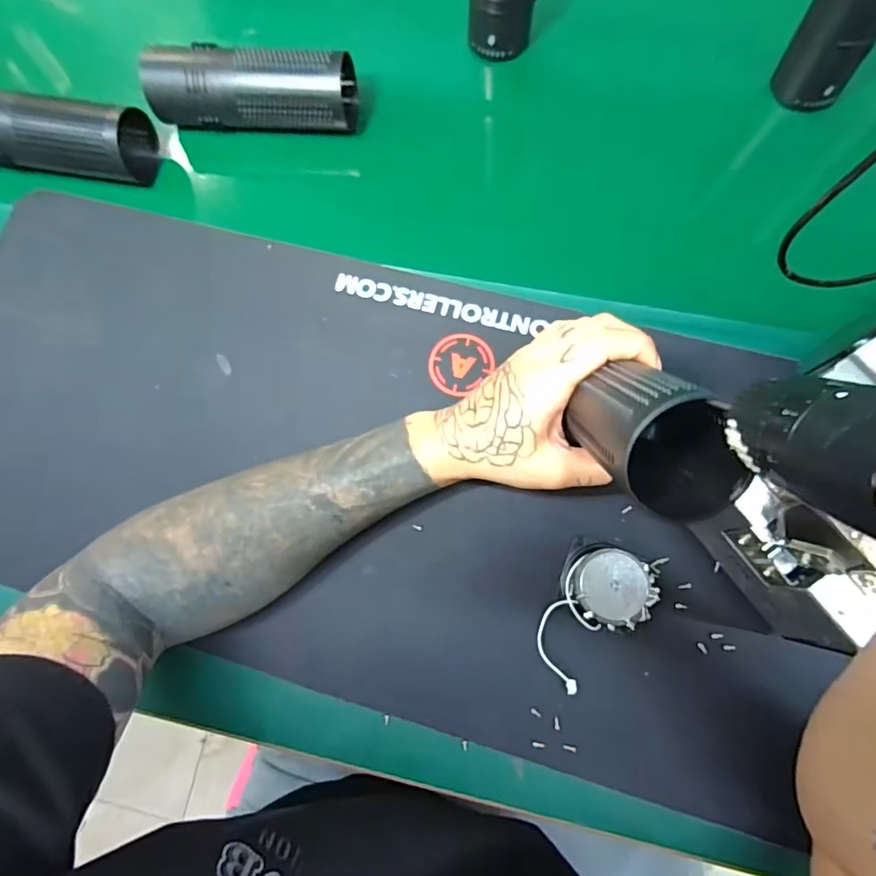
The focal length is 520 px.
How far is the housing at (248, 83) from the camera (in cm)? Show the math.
Edge pixels: (140, 83), (358, 90)
True size ≈ 18.1 cm
Size in pixels = √((358 - 140)² + (90 - 83)²) = 218 px
Distance from the camera = focal length × true size / size in pixels = 520 × 18.1 / 218 = 43.2 cm
